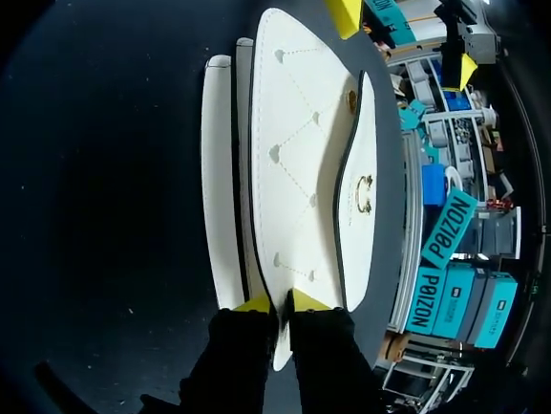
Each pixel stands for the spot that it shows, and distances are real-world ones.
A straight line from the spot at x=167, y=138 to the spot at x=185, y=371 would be 6 inches long.
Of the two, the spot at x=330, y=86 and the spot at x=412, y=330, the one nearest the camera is the spot at x=330, y=86.
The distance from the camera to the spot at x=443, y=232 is 25 inches.
